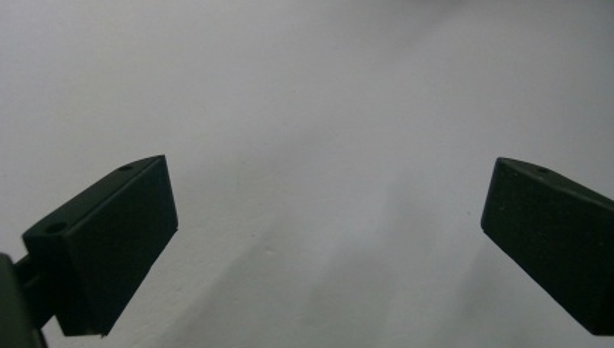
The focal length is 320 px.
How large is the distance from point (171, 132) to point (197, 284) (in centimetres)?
8.7

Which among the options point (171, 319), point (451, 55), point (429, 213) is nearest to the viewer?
point (171, 319)

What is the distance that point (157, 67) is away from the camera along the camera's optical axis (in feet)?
0.670

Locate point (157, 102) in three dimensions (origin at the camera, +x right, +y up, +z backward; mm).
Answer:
(-88, 42, -184)

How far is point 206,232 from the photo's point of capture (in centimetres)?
13.5

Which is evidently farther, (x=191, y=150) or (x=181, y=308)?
(x=191, y=150)

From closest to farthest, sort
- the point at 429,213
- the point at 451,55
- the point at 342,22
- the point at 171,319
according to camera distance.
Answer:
the point at 171,319, the point at 429,213, the point at 451,55, the point at 342,22

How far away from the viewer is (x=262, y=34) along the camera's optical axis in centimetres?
22.3

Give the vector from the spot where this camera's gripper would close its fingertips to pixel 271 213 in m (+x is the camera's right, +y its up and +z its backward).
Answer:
(-0.026, -0.016, -0.028)

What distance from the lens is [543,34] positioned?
0.214 metres

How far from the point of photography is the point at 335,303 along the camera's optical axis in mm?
117

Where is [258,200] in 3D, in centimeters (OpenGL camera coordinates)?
(-2.2, -1.2, -14.4)

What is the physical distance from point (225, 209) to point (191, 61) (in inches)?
4.64

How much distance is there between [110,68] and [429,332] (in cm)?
23.3

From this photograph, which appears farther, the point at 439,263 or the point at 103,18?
the point at 103,18

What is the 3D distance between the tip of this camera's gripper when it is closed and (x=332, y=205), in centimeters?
3.2

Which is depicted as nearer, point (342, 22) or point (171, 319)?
point (171, 319)

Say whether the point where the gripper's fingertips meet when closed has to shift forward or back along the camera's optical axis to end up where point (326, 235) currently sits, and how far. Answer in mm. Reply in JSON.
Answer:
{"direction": "forward", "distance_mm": 22}

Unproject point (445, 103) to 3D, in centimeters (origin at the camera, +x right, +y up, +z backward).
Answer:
(7.8, 4.0, -17.7)

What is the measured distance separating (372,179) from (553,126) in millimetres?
104

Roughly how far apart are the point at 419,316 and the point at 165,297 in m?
0.095

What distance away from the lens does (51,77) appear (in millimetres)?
201

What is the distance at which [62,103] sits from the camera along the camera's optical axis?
18.6 centimetres

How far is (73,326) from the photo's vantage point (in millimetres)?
62

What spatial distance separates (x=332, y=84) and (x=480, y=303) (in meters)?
0.135

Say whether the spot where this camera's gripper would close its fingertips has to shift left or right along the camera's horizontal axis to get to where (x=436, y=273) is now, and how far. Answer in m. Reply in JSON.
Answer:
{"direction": "right", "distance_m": 0.041}

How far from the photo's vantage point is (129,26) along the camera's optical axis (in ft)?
0.769
